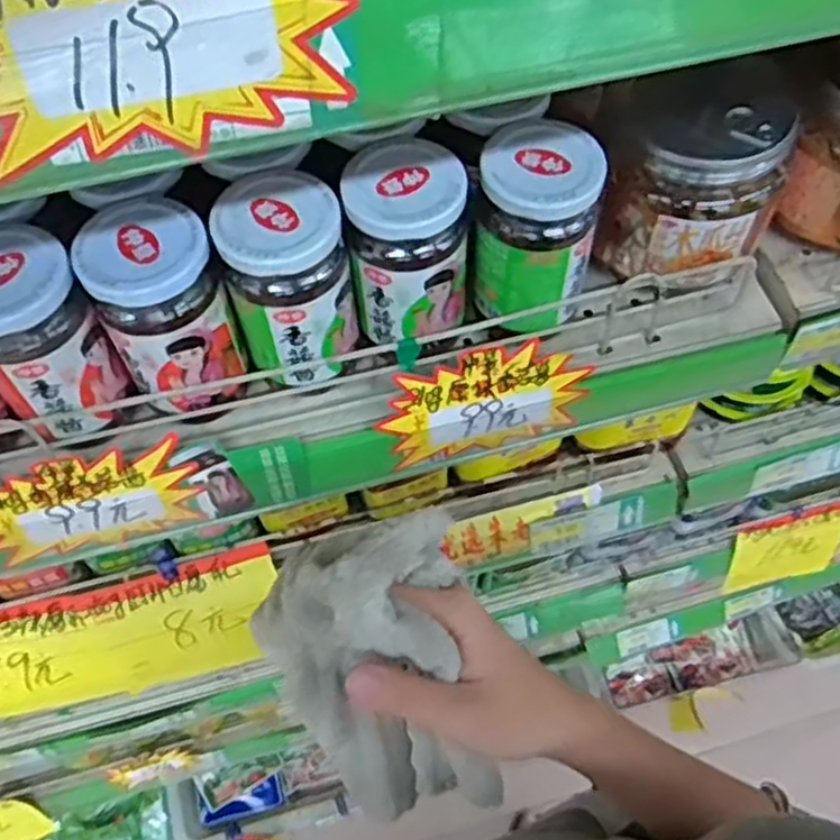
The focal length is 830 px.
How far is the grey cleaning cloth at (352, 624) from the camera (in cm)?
39.5
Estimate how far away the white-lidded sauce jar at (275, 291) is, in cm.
42.5
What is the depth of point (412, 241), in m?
0.402
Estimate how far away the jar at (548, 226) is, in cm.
43.9
